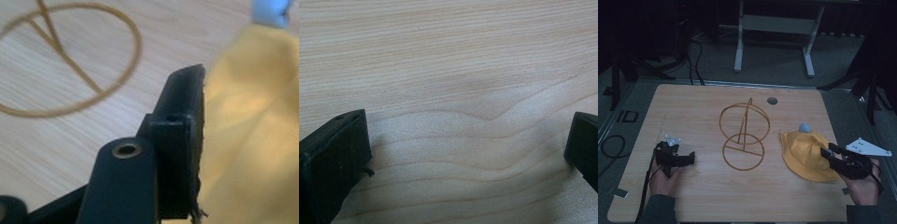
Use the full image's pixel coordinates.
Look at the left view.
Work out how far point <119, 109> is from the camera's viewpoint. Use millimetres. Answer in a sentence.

The distance between the lens and point <119, 109> is 324 mm.

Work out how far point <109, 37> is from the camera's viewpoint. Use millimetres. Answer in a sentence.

The distance between the lens and point <109, 37> is 382 mm.

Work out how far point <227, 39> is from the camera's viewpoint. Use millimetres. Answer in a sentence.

The distance between the lens and point <227, 39> is 361 mm.

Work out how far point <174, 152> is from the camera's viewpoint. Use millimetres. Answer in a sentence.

The distance between the lens and point <174, 152> is 74 mm.

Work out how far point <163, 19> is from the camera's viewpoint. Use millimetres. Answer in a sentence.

The distance between the lens and point <163, 19> is 390 mm.

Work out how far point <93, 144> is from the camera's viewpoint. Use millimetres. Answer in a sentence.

The distance between the lens and point <93, 144> is 306 mm.

